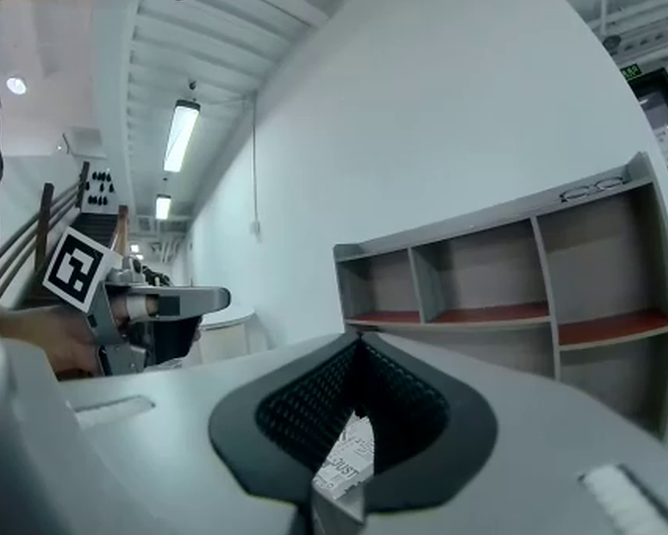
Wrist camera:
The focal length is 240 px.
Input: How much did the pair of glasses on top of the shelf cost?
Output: Can't tell from the photo.
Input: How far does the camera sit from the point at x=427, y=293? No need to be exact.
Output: ~24 inches
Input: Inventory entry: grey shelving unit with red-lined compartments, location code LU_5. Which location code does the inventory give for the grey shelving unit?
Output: The inventory gives its location code as LU_5.
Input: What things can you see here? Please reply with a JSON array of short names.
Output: ["shelf unit", "glasses", "ceiling lights", "staircase", "hand", "black-and-white square marker", "gripper", "printed paper or packaging", "exit sign"]
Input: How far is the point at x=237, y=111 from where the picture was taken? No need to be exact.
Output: ~79 inches
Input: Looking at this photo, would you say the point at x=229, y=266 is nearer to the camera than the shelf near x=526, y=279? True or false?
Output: false
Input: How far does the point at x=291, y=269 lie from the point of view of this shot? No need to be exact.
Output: ~53 inches
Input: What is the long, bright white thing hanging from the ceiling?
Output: It is a ceiling light fixture.
